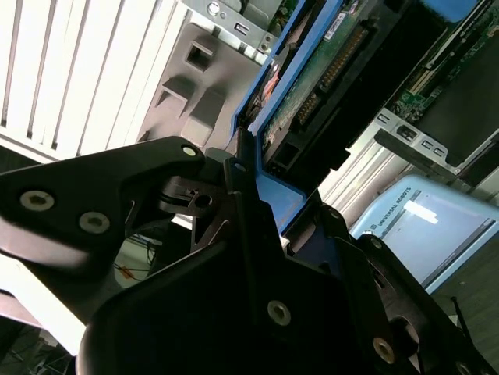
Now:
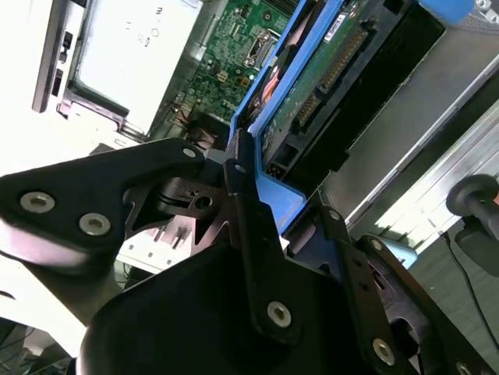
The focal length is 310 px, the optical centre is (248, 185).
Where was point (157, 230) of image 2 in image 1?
hidden
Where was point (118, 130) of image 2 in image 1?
[241, 11]
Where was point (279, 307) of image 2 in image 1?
on the gripper
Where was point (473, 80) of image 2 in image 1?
out of view
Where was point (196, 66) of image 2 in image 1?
out of view
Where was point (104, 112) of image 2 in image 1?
out of view
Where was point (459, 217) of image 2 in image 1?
out of view
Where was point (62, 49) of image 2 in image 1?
out of view
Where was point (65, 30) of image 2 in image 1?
out of view
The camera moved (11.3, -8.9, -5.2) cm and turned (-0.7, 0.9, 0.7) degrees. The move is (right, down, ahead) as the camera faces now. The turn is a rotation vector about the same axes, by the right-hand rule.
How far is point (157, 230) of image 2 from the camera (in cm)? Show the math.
Same point in image 1: hidden, so can't triangulate
Depth ≈ 54.1 cm
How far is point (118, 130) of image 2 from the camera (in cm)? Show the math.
Same point in image 1: (241, 11)
Lens distortion: small
With the camera's turn undone = (241, 11) rotated by (0.7, -0.9, -0.7) degrees = (234, 6)
Shift in y = 6 - 130 = -124 px
Pixels from centre = 6 - 185 = -179 px
Depth = (focal length × move down - pixels from centre × move ahead) / shift = (310 × (-8.9) - (-179) × (-5.2)) / (-124) = (-2759 - 930.8) / (-124) = -3689.8 / (-124) = 29.8 cm
